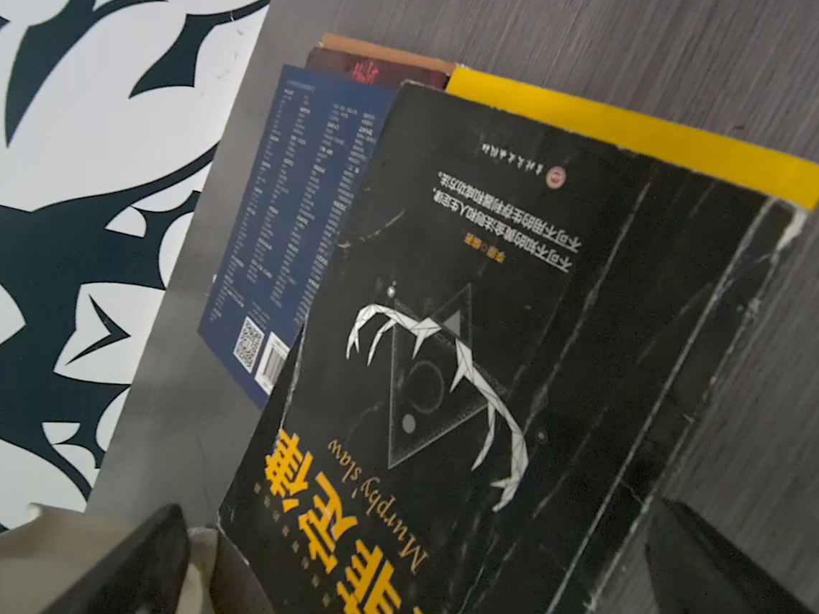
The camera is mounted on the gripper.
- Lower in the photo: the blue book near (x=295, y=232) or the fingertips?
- The fingertips
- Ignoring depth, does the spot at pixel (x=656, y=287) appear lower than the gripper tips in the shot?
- No
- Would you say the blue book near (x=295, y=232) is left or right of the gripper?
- Left
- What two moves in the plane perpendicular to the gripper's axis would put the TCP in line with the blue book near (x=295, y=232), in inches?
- Left 3.2 inches / down 1.3 inches
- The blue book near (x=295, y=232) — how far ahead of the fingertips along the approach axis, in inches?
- 7.8 inches
